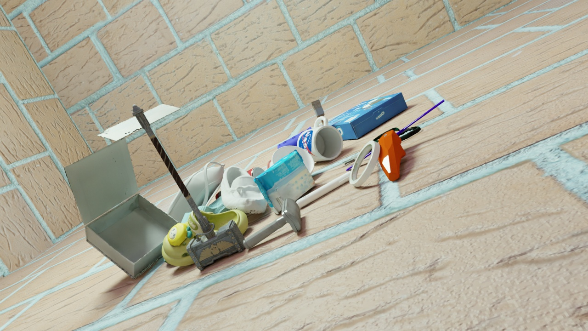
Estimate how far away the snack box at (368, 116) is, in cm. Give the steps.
Opposite edges: (339, 131), (403, 96)
Physical size across the line of sight ≈ 22.7 cm
Size in the image = √((403 - 339)² + (131 - 96)²) = 73 px
Focal length ≈ 420 px
Depth = focal length · physical size / size in the image = 420 · 22.7 / 73 = 130.6 cm
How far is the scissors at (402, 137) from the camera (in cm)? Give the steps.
Opposite edges: (345, 161), (420, 129)
Physical size across the line of sight ≈ 18.8 cm
Size in the image = √((420 - 345)² + (161 - 129)²) = 82 px
Depth = focal length · physical size / size in the image = 420 · 18.8 / 82 = 96.3 cm
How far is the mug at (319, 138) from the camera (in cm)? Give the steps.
Opposite edges: (306, 129), (334, 158)
Physical size across the line of sight ≈ 10.9 cm
Size in the image = √((334 - 306)² + (158 - 129)²) = 40 px
Depth = focal length · physical size / size in the image = 420 · 10.9 / 40 = 114.5 cm
